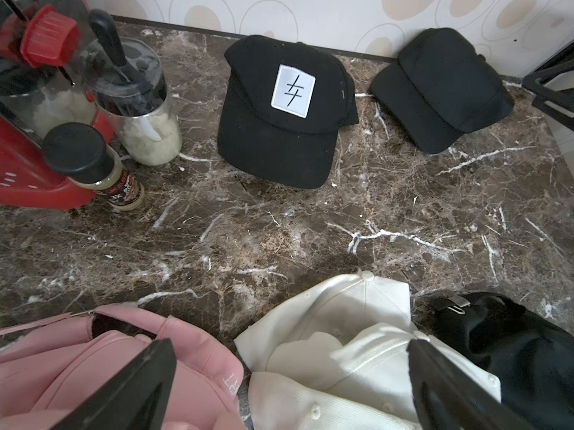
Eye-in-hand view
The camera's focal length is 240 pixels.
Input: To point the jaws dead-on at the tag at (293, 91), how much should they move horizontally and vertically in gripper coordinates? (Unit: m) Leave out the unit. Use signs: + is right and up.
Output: [0.005, 0.080]
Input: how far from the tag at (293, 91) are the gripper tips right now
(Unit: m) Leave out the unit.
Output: 0.291
